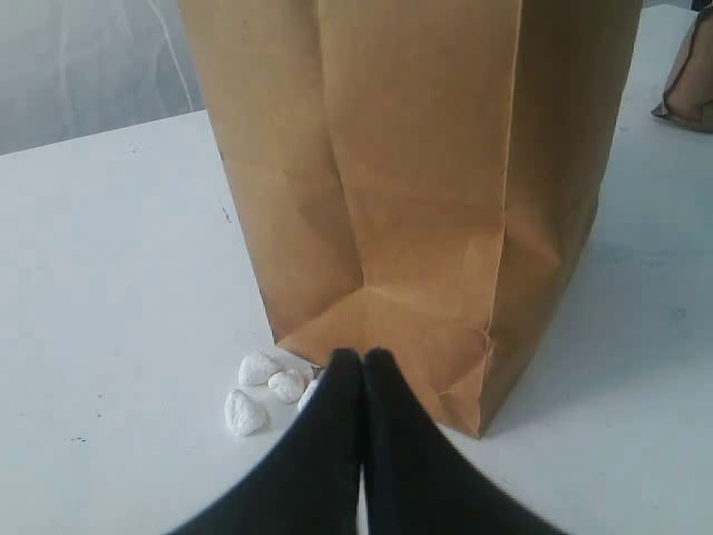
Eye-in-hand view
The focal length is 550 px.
- Distance of pixel x=487, y=421 from the lens? Report lengths in mm. Reply in plain English.
- About 271mm.
- How much is the distance from pixel x=130, y=79 to pixel x=451, y=56? Report lengths in mm. Reply in plain English.
- That's roughly 666mm.
- depth check: pixel x=155, y=198 vs pixel x=451, y=56, which is farther
Reply in plain English.
- Looks like pixel x=155, y=198.
- Which of pixel x=644, y=387 and pixel x=51, y=363 is at the front, depth-wise? Reply in plain English.
- Pixel x=644, y=387, it seems.
- What's the spatial distance between pixel x=487, y=421 and pixel x=644, y=387? Report lengths in mm. Reply in plain English.
- It comes to 92mm.
- Give me the range from the camera to pixel x=298, y=245. Report lengths in mm. Reply in plain English.
- Around 249mm.
